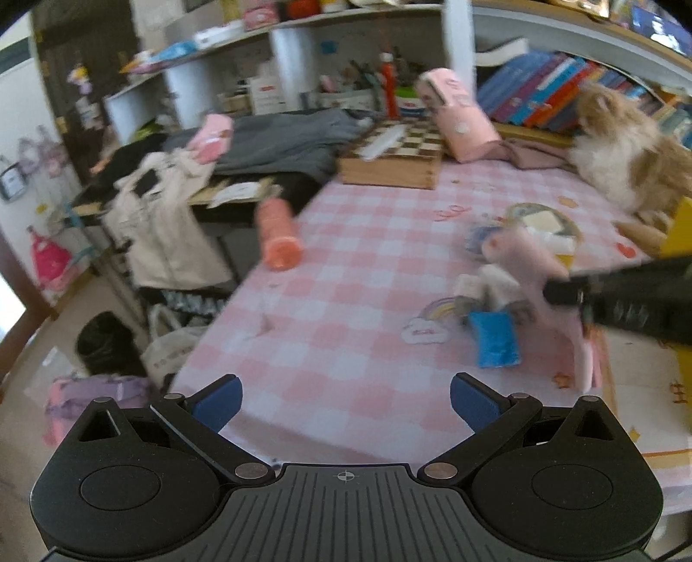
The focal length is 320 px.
Q: depth of point (293,42)
A) 121 centimeters
B) 61 centimeters
A: B) 61 centimeters
Q: Need depth of point (590,262) from the camera.
A) 30 centimeters
B) 56 centimeters
A: A) 30 centimeters
Q: Give me the range from the camera to point (169,312).
A) 101 centimeters
B) 24 centimeters
C) 50 centimeters
D) 208 centimeters
A: A) 101 centimeters
Q: How far away does point (370,362) sit from the point where this was shot?
A) 47 centimeters
B) 25 centimeters
C) 166 centimeters
D) 88 centimeters
A: B) 25 centimeters
Q: Give the depth of point (371,84) relative to the camera.
A) 34 centimeters
B) 68 centimeters
A: B) 68 centimeters
Q: What depth does the camera see point (403,26) at?
A) 61 centimeters
B) 122 centimeters
C) 243 centimeters
D) 483 centimeters
A: A) 61 centimeters
